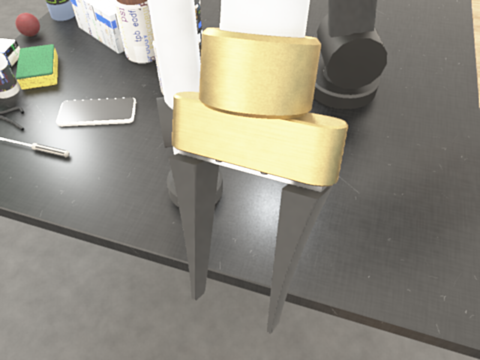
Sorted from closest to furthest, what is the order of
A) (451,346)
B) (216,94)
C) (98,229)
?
(216,94) → (451,346) → (98,229)

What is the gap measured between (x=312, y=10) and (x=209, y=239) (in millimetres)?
908

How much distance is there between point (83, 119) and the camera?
0.790 m

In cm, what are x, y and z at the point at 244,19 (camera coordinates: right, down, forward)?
(0.2, -8.8, 23.1)

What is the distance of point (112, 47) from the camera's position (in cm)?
95.3

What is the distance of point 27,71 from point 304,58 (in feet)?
2.585

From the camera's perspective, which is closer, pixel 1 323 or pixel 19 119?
pixel 19 119

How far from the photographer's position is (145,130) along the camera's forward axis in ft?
2.567

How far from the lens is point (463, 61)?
0.929 meters

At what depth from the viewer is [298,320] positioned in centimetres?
129.1

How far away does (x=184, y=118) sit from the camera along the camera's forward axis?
0.926 ft

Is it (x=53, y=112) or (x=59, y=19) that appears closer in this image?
(x=53, y=112)

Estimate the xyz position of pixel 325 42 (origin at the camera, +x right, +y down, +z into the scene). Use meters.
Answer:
(0.158, -0.253, 0.774)

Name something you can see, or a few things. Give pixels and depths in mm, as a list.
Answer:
- sponge (37, 67): 861 mm
- ball (27, 24): 956 mm

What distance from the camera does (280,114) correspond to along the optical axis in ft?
0.783

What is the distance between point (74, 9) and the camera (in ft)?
3.219

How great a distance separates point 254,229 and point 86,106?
16.65 inches

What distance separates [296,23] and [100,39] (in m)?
0.853
